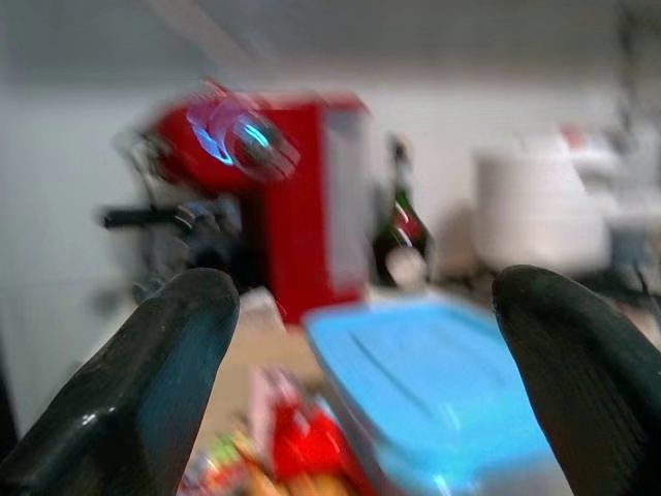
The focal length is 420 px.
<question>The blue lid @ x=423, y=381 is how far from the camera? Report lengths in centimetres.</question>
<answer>22.6 cm.</answer>
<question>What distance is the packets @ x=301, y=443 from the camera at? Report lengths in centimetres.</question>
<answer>21.7 cm.</answer>
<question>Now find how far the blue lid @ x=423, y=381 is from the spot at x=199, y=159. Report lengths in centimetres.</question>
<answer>34.0 cm.</answer>
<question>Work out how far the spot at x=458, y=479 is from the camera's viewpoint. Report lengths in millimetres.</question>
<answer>157 mm.</answer>
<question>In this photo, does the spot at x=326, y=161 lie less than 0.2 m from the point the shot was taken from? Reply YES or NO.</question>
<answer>NO.</answer>
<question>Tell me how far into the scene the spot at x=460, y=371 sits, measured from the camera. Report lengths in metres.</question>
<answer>0.238 m.</answer>
